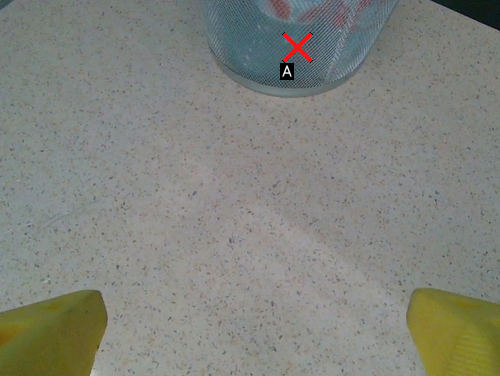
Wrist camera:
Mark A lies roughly 0.285 metres from the fingertips.
